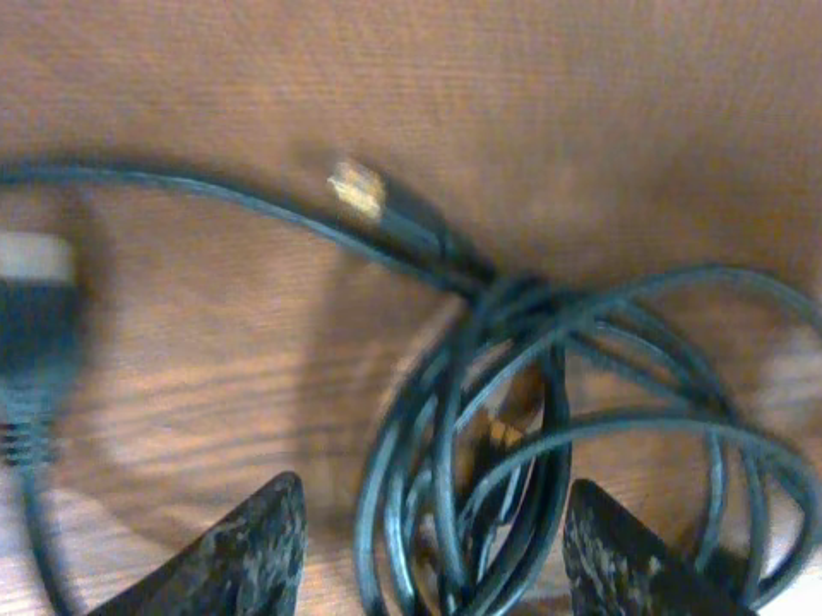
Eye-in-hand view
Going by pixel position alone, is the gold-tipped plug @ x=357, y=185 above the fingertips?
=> yes
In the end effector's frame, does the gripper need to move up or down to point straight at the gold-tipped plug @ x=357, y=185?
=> up
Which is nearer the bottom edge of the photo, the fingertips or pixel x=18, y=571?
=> pixel x=18, y=571
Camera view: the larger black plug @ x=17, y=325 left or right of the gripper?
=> left
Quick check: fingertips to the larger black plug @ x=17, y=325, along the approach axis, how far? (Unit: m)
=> 0.049 meters
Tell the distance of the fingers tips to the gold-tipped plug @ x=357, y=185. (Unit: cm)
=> 10.0 centimeters
